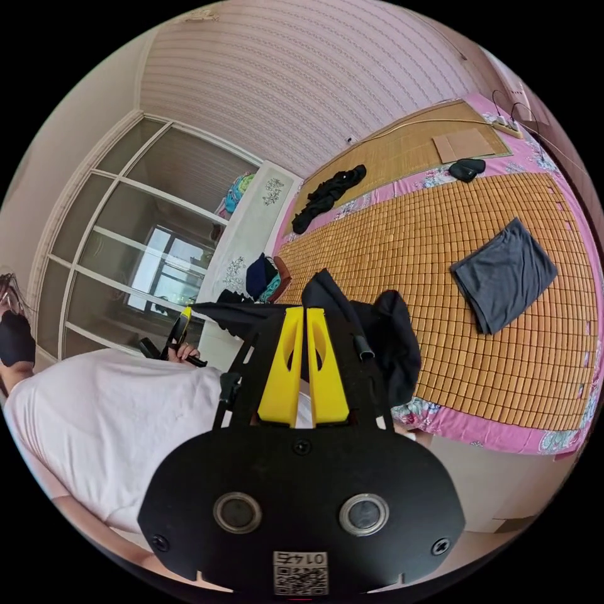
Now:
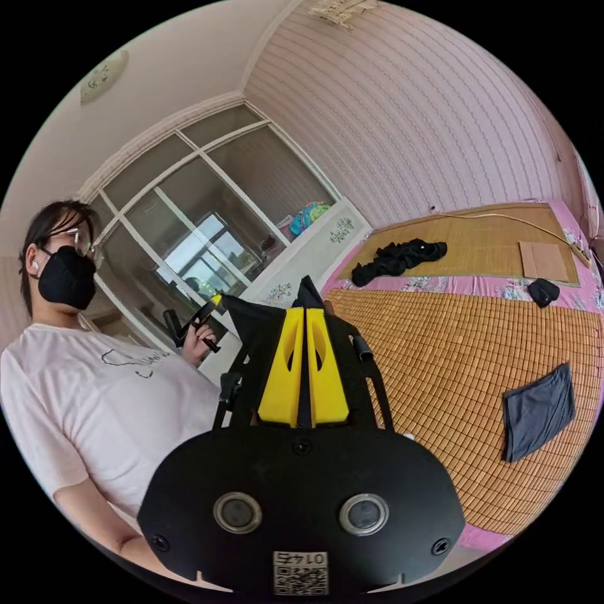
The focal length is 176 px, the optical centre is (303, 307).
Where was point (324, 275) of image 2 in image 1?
[271, 237]
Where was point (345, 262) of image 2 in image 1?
[286, 218]
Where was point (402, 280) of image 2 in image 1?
[334, 212]
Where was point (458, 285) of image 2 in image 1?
[381, 195]
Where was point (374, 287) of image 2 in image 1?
[312, 229]
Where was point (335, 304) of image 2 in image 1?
[286, 257]
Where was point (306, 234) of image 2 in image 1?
[240, 208]
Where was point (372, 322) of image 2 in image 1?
[316, 257]
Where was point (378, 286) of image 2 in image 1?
[315, 226]
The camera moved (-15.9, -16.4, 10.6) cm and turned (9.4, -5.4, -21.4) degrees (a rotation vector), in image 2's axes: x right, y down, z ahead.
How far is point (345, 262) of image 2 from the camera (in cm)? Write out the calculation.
Match in image 1: (286, 218)
Lens distortion: too large to triangulate
Estimated depth ~ 185.6 cm
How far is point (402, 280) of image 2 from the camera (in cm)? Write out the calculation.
Match in image 1: (334, 212)
Lens distortion: too large to triangulate
Estimated depth ~ 110.4 cm
